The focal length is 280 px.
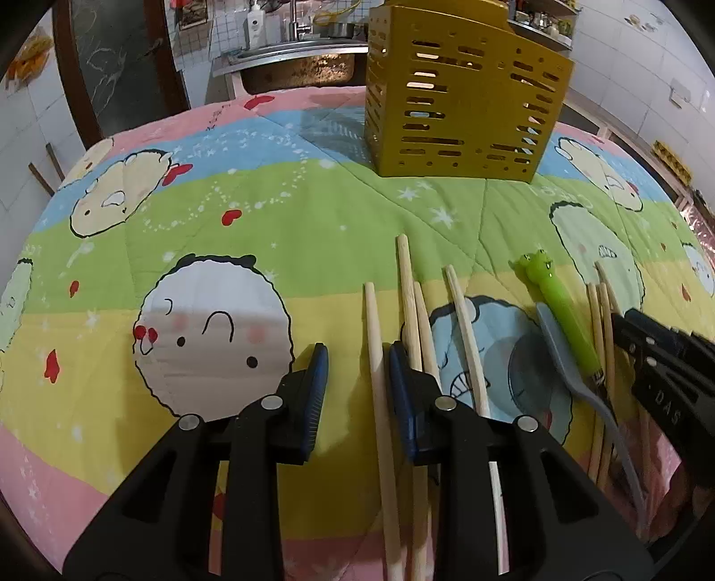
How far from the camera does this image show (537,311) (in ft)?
0.399

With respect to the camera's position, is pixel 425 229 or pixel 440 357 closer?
pixel 440 357

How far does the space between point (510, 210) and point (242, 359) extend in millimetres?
198

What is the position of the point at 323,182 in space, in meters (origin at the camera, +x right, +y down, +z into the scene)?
(-0.024, -0.072, 0.185)

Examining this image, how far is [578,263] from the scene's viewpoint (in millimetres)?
152

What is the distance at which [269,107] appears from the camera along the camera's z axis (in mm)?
265

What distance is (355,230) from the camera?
16.1 cm

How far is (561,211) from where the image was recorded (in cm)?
18.1

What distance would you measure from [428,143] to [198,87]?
4.708ft

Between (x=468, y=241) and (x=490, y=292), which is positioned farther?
(x=468, y=241)

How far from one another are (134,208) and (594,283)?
0.369 m

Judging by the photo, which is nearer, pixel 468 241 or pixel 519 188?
pixel 468 241

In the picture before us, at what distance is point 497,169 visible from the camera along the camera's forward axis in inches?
7.83

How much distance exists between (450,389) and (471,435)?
0.171 feet

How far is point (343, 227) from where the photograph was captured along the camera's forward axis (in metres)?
0.162

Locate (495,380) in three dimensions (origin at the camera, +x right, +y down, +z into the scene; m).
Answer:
(0.064, 0.044, 0.112)

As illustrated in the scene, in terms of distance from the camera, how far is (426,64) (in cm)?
12.6

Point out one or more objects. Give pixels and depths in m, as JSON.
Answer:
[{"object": "yellow slotted utensil holder", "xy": [464, 93], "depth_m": 0.143}, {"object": "sink", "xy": [294, 67], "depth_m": 0.727}, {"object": "frog-handled green utensil", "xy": [558, 308], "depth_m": 0.124}]
